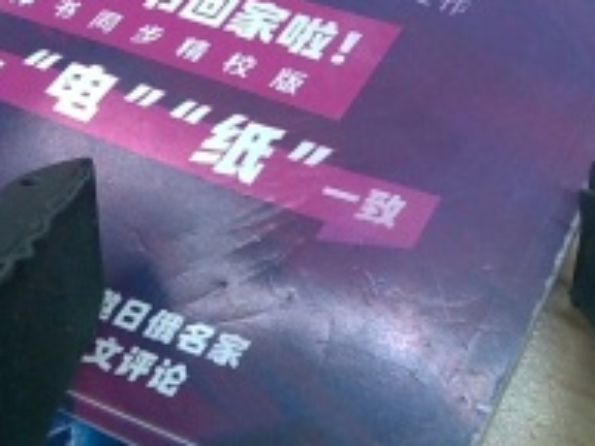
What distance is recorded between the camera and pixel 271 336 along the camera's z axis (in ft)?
0.32

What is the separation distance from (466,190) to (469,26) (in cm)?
3.4

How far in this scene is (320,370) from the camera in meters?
0.10

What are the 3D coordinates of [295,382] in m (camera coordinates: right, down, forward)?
(0.000, 0.022, 0.095)

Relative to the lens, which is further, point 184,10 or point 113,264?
point 184,10

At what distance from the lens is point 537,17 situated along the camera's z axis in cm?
12.0

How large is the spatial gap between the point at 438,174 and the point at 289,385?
0.04 metres

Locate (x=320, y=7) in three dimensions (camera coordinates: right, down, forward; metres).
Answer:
(0.004, -0.041, 0.125)

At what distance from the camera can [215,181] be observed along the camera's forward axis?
110 mm

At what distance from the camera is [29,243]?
0.210ft

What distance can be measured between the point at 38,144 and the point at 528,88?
8.4 cm

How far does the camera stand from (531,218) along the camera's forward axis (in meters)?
0.10

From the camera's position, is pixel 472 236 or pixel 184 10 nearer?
pixel 472 236

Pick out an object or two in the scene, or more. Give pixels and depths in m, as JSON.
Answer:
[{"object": "magazine", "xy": [246, 150], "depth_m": 0.112}]

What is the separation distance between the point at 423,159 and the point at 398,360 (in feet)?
0.11

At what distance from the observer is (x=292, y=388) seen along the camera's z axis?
0.311ft

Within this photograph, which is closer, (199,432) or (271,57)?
(199,432)

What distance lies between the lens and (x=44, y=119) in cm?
11.7
